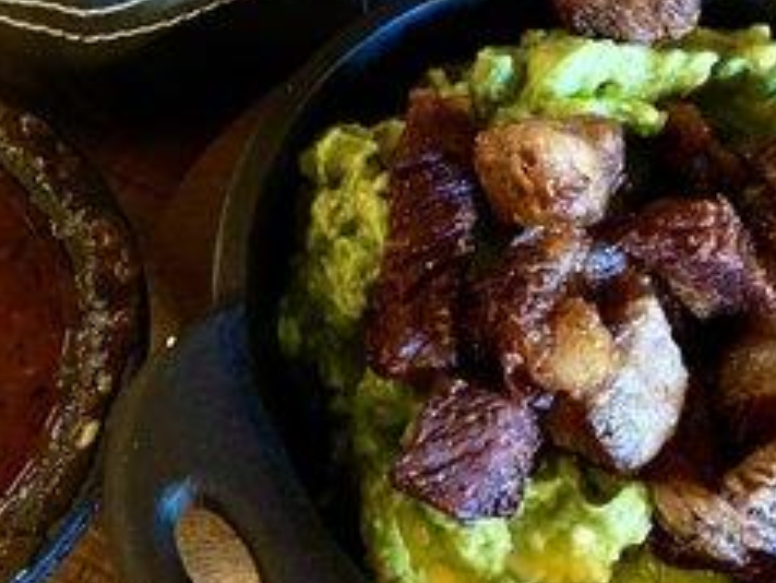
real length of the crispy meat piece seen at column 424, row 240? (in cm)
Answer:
4.0
